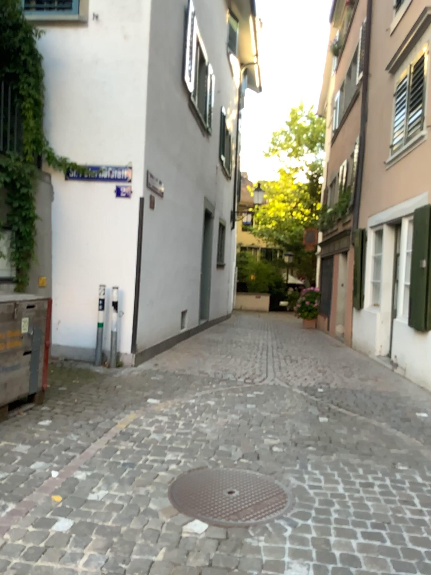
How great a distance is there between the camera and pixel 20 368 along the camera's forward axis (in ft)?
12.7

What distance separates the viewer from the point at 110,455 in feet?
10.3

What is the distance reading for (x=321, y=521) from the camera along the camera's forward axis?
96.0 inches

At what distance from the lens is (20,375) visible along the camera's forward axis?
3871mm

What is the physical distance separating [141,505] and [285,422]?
184 cm

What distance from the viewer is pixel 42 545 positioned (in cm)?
211

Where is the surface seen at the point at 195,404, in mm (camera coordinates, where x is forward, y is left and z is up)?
(4488, 183, -1166)

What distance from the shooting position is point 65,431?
3553 mm

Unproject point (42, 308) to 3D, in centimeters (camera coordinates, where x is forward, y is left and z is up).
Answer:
(403, 146, -23)

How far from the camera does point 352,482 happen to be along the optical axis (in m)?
2.91

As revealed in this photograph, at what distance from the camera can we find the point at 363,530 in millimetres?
2357

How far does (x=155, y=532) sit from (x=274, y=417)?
2.08 meters

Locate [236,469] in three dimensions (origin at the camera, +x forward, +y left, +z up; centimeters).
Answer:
(305, -14, -121)

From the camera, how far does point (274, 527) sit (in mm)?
2359

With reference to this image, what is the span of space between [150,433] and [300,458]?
1.14 meters
